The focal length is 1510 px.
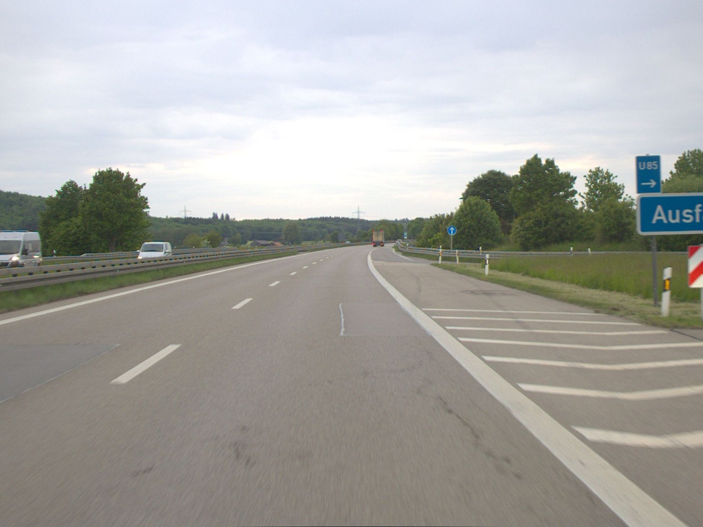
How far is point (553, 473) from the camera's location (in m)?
9.84

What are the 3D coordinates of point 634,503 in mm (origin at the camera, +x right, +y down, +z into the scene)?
(1634, 1376, 8692)

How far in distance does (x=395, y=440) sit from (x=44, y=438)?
2.65m

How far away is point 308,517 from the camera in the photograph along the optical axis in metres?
8.18

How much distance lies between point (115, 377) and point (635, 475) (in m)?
7.94

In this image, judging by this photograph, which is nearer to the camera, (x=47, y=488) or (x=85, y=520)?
(x=85, y=520)

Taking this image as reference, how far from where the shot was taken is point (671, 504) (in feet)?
28.4

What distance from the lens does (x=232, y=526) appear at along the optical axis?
7.92 m

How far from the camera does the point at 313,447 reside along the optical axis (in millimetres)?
10973

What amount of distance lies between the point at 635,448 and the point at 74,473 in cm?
409

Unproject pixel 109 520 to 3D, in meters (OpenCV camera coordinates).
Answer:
(-1.30, 1.37, 8.12)

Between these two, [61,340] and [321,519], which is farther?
[61,340]

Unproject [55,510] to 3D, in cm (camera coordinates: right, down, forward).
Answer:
(-166, 137, 844)

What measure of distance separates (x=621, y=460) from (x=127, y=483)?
339 cm

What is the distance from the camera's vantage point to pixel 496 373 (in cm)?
1704

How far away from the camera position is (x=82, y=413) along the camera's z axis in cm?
1311

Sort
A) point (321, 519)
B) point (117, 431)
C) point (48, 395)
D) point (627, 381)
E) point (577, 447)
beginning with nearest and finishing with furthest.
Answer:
point (321, 519), point (577, 447), point (117, 431), point (48, 395), point (627, 381)

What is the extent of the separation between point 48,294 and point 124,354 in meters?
18.2

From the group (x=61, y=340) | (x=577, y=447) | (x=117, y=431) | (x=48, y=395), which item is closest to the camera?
(x=577, y=447)

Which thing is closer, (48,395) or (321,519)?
(321,519)

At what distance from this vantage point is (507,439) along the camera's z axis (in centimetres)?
1150

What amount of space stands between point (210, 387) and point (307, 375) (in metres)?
1.75

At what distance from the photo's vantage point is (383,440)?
11413 mm
